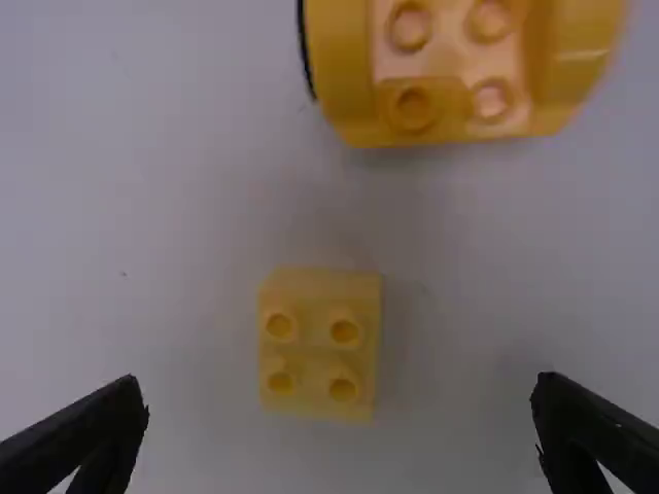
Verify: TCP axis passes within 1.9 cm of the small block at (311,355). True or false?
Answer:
True
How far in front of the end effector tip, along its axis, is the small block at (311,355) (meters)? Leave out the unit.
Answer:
0.012
